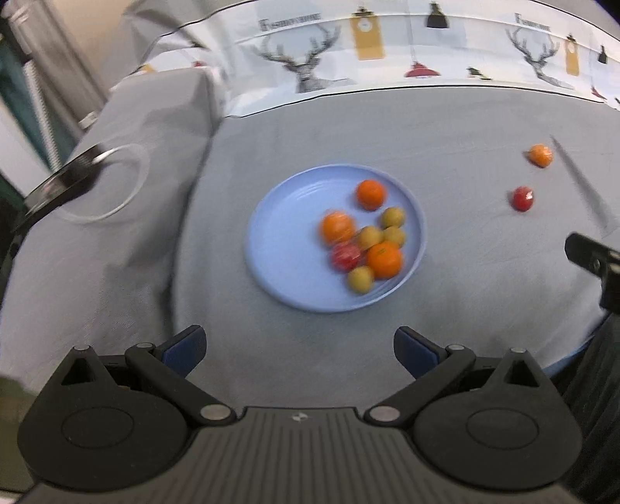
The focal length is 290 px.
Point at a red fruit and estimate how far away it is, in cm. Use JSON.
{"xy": [524, 195], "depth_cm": 28.2}
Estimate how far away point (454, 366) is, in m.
0.08
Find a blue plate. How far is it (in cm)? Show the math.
Position in the image: (287, 256)
Endpoints: (247, 238), (426, 238)
Size in pixels = 426 - 247 = 179 px
Physical size ≈ 19.8 cm
Distance from the camera = focal length × physical size / size in pixels = 290 × 19.8 / 179 = 32.1 cm
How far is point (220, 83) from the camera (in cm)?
53.3
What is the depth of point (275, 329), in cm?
29.2
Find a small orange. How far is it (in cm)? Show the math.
Position in the image: (384, 258)
Endpoints: (366, 260), (402, 260)
Size in pixels = 402 - 366 = 36 px
Physical size ≈ 3.7 cm
Distance from the camera = focal length × physical size / size in pixels = 290 × 3.7 / 36 = 29.8 cm
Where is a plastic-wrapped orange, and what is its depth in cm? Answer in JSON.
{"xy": [539, 154], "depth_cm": 30.7}
